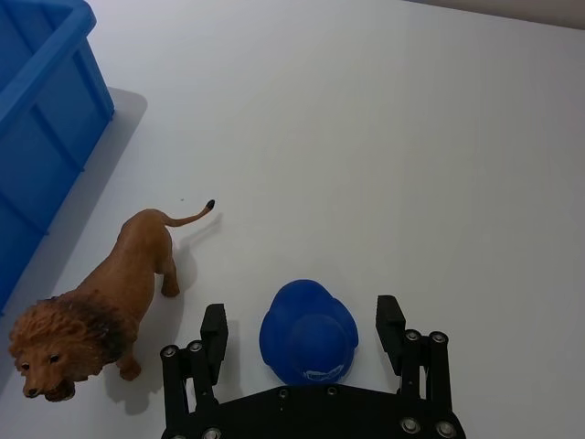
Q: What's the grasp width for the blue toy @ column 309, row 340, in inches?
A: It measures about 1.8 inches.
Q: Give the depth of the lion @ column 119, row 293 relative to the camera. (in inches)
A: It's roughly 5.6 inches from the lens.
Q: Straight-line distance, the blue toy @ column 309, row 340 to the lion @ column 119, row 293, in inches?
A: About 3.1 inches.
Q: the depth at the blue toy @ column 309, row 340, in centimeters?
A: Roughly 15.0 centimeters.
